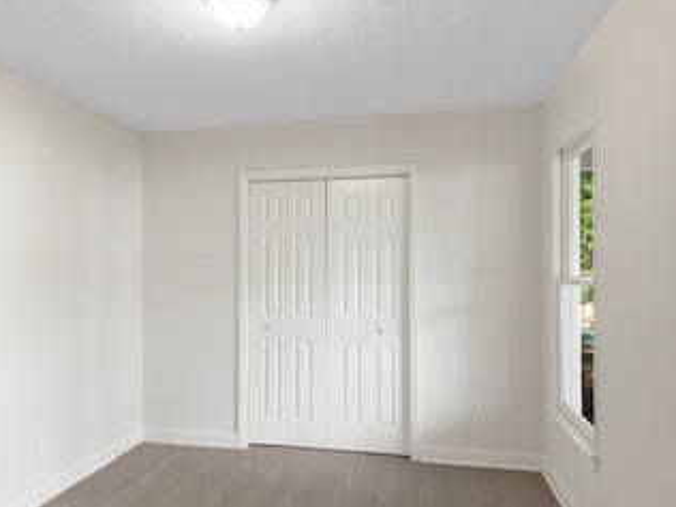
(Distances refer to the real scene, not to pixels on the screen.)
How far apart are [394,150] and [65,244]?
2.34m

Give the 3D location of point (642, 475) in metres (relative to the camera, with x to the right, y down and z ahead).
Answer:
(1.09, 0.81, 2.04)

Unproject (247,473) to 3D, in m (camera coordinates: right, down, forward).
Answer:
(-0.62, 1.47, 3.54)

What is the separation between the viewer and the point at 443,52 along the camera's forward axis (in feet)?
9.13

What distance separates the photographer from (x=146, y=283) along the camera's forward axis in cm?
418

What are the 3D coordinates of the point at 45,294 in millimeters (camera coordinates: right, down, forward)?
(-1763, 243, 3095)

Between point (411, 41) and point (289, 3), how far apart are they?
2.35ft

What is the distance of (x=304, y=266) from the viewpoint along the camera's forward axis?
408 centimetres

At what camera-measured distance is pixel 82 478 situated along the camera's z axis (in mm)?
3365

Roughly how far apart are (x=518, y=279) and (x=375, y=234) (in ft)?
3.40

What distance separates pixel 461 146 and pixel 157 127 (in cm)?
227

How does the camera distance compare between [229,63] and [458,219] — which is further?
[458,219]

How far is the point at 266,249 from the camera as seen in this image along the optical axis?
4117mm

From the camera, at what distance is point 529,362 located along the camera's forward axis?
3.77 meters

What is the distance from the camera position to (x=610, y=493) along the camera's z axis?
240 cm

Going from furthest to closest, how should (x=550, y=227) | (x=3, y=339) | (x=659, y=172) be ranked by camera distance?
(x=550, y=227)
(x=3, y=339)
(x=659, y=172)

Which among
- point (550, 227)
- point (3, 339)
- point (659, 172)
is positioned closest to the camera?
point (659, 172)

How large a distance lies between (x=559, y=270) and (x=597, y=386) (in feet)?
3.57

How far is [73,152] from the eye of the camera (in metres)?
3.36

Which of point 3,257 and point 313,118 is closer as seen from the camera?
point 3,257

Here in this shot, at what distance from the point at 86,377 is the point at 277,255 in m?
1.59

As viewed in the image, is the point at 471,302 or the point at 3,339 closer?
the point at 3,339

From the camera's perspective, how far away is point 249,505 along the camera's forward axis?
3.07 meters
